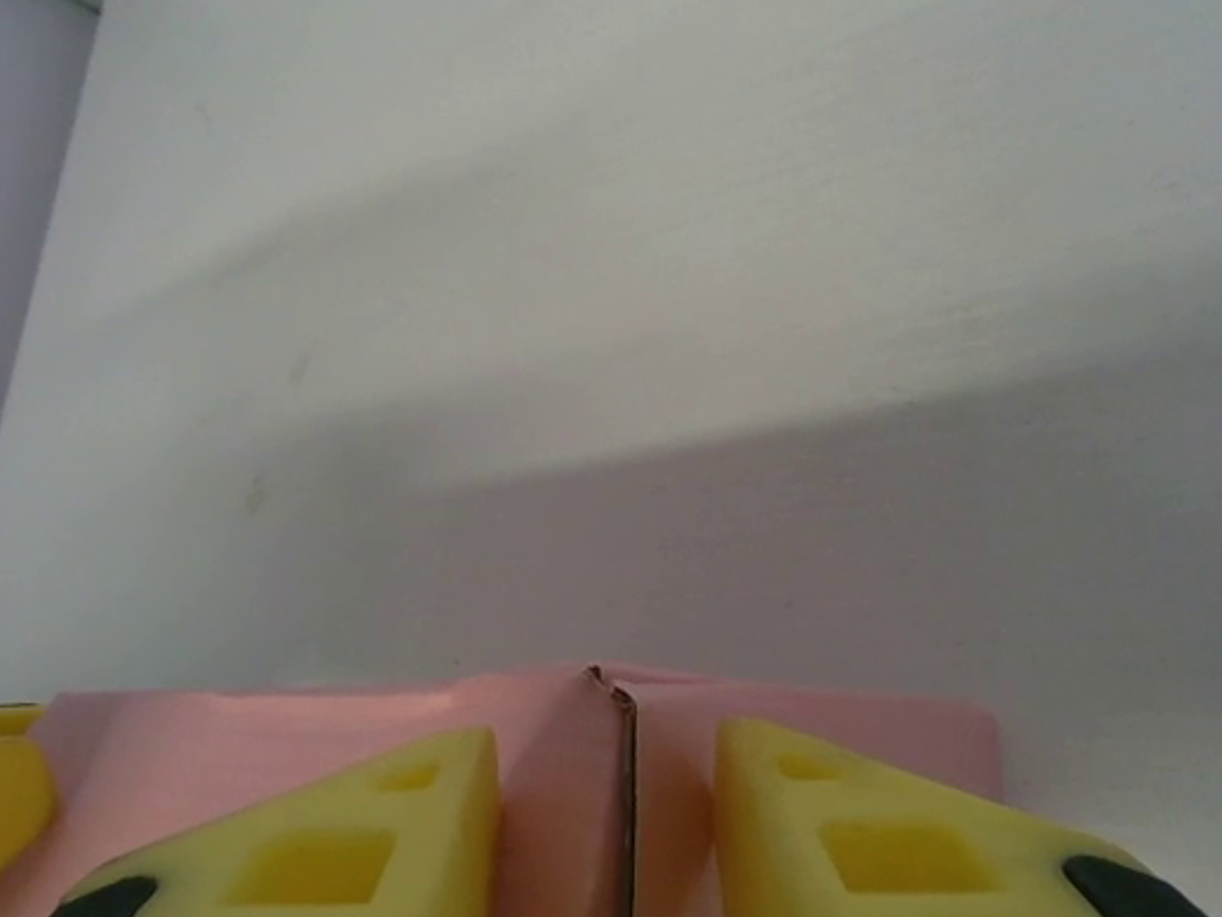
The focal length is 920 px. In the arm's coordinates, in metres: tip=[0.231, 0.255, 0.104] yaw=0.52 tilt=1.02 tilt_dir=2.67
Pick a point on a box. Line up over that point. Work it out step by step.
Box: at (551, 791)
Where the gripper would land: (599, 762)
Offset right in the picture ≈ 0.002 m
Offset up in the picture ≈ -0.002 m
Picture right, in the arm's axes = (cos(yaw), sin(yaw)) = (cos(0.52), sin(0.52)) = (0.868, 0.497)
Picture up, in the arm's axes = (-sin(yaw), cos(yaw)) = (-0.497, 0.868)
Move = offset right × picture right + offset up × picture up = 0.002 × (0.868, 0.497) + (-0.002) × (-0.497, 0.868) = (0.003, -0.001) m
Target = tip + move = (0.231, 0.255) + (0.003, -0.001) = (0.234, 0.254) m
Length of the move = √(0.003² + (-0.001)²) = 0.003 m
Lined up before the move (within 0.02 m)? 0.003 < 0.02, so yes
